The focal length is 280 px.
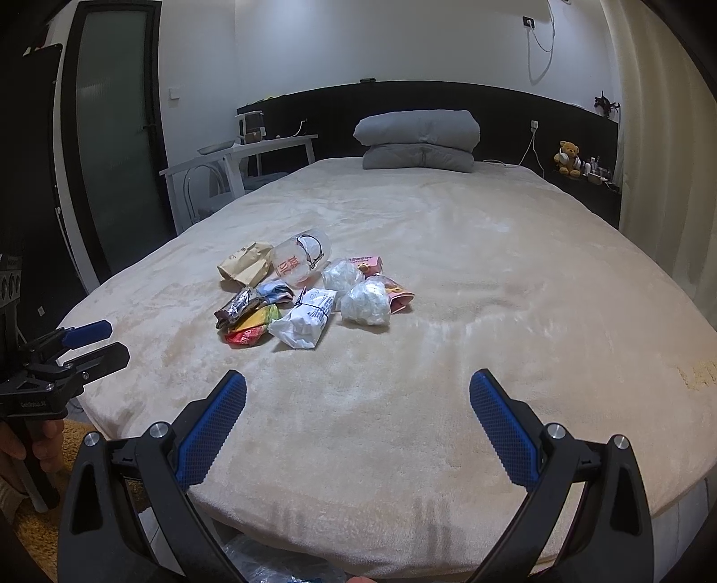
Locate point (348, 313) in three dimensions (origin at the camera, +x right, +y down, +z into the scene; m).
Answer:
(-0.007, 0.016, 0.295)

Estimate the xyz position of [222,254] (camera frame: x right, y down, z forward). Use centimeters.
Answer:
(-27.0, -8.9, 51.3)

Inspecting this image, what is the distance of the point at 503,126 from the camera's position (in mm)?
1380

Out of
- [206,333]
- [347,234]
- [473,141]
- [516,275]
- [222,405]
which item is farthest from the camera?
[473,141]

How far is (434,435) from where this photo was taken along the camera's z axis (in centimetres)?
19.6

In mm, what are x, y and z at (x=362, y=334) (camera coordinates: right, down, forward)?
(8, 38, 291)

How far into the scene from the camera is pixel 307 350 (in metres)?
0.274

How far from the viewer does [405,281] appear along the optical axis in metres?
0.372

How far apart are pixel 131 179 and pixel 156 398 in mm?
1535

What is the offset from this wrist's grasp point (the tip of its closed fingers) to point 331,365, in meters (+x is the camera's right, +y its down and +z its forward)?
(-0.024, 0.028, 0.131)

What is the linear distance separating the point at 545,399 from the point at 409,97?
6.328 ft

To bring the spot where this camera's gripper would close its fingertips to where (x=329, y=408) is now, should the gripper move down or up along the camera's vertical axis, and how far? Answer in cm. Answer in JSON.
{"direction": "down", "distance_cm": 6.0}

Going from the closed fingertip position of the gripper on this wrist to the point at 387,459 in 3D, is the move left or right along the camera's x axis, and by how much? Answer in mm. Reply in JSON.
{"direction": "right", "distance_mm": 25}

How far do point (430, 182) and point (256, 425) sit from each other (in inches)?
39.36

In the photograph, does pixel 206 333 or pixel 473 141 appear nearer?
pixel 206 333

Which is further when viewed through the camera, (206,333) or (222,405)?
(206,333)

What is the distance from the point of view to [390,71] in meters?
1.416

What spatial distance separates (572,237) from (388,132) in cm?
113.3

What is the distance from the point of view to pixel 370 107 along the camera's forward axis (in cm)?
157.3

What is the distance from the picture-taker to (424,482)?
0.560ft

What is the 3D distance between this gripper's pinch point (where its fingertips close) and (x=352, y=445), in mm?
110

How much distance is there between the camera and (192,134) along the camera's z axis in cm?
140.2

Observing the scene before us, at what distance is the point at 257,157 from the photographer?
1.953 m

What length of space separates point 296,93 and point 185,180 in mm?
1052

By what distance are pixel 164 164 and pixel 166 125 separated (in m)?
0.271

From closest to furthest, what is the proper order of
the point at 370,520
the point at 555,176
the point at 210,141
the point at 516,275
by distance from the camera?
the point at 370,520
the point at 516,275
the point at 555,176
the point at 210,141
